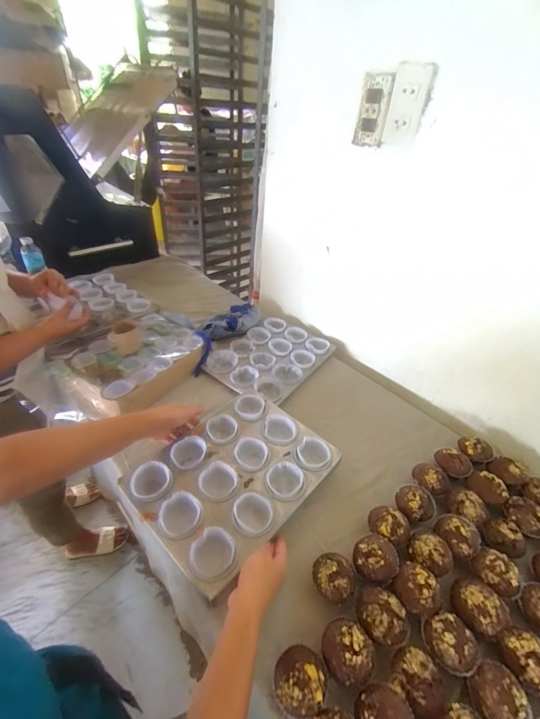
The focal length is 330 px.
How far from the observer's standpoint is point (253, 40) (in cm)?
150.8

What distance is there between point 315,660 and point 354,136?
92.1 cm

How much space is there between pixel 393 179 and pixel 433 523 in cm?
70.0

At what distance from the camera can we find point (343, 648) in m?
0.42

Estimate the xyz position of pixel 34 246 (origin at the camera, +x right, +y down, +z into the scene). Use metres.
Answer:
(-0.764, -0.366, 1.053)

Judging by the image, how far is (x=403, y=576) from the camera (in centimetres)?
48.8

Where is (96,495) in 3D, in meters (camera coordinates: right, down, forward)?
(-0.760, 0.595, 1.424)

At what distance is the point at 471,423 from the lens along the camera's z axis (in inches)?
30.64

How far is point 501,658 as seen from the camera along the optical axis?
433 mm

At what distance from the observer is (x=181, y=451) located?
2.096 feet

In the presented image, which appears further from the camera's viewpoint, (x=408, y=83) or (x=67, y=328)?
(x=67, y=328)

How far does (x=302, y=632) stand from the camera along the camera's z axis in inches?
17.76

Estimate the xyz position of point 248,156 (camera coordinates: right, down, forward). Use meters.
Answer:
(-0.106, -1.009, 1.617)

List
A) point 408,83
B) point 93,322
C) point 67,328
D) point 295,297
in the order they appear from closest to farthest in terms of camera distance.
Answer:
1. point 408,83
2. point 67,328
3. point 93,322
4. point 295,297

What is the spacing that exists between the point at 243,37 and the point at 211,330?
1.48 m

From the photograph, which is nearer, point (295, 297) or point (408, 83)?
point (408, 83)

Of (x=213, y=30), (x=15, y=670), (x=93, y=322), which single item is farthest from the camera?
(x=213, y=30)

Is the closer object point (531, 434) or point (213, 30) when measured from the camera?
point (531, 434)

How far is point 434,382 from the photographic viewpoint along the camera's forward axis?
2.679 feet

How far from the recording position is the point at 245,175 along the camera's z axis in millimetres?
1687

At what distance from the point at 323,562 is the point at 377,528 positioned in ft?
0.36

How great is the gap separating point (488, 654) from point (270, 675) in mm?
295

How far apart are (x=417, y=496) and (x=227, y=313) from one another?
70.5 centimetres
